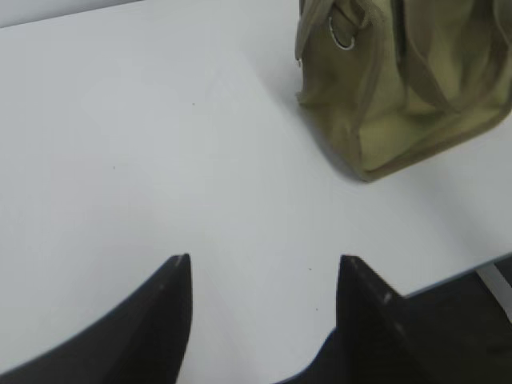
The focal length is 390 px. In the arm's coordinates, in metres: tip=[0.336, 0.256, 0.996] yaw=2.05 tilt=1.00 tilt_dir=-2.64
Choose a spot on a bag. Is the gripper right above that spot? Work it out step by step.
Bag: at (400, 96)
Going straight down, the gripper lands: below the picture
Offset right in the picture ≈ 0.127 m
Offset up in the picture ≈ 0.240 m
Picture right, in the arm's axes = (cos(yaw), sin(yaw)) = (cos(2.05), sin(2.05)) = (-0.461, 0.887)
Picture up, in the arm's axes = (-sin(yaw), cos(yaw)) = (-0.887, -0.461)
Move = offset right * picture right + offset up * picture up = 0.127 * (-0.461, 0.887) + 0.240 * (-0.887, -0.461) = (-0.271, 0.002) m
Target = tip + move = (0.336, 0.256) + (-0.271, 0.002) = (0.065, 0.258) m
Distance to move = sqrt((-0.271)^2 + 0.002^2) = 0.271 m
Lined up (within 0.02 m)? 0.271 >= 0.02, so no
